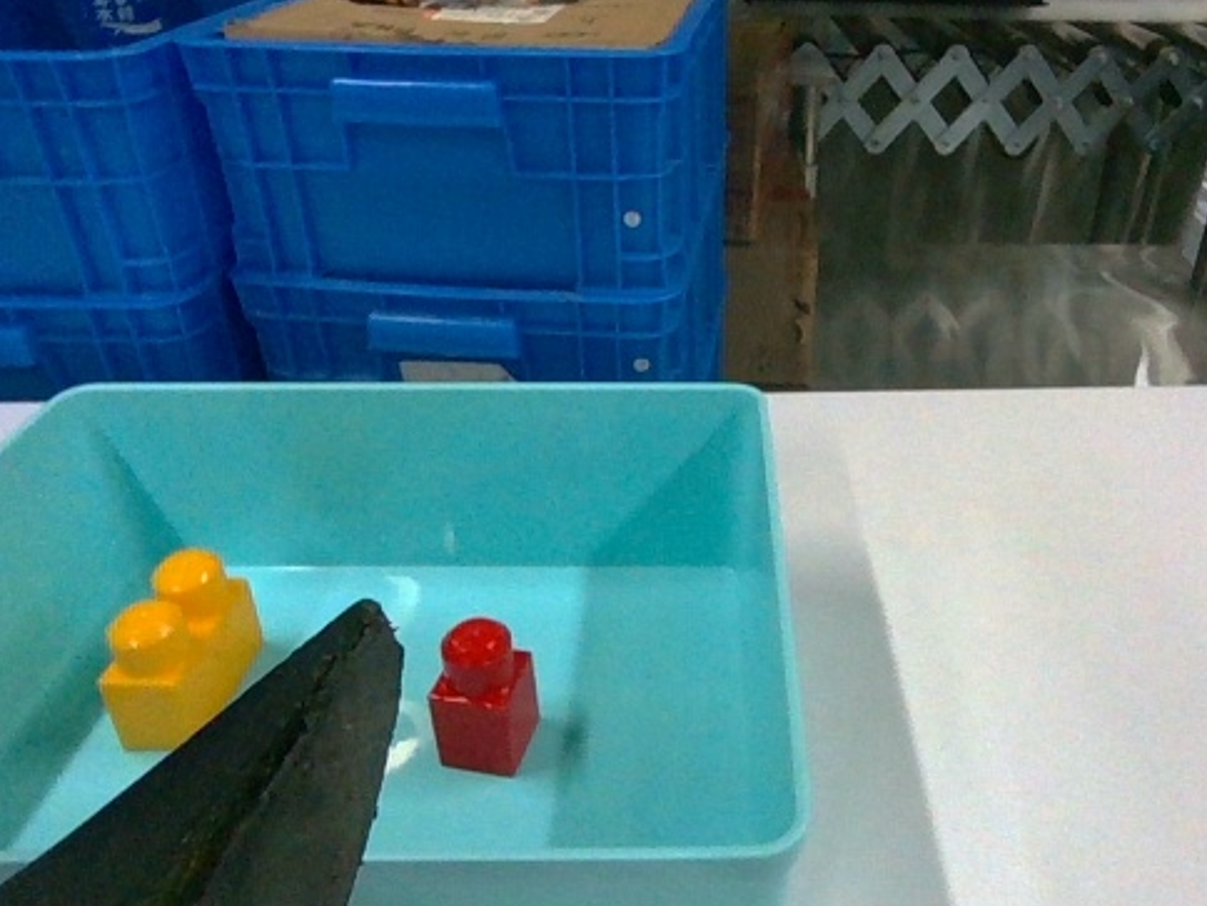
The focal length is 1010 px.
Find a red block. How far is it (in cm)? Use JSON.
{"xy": [482, 700], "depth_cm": 36.6}
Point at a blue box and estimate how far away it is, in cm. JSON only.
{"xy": [597, 517], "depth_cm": 47.7}
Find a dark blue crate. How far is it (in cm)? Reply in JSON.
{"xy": [559, 168], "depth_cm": 63.3}
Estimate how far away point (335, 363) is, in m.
0.718
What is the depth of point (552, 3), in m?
0.801
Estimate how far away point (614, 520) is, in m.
0.478
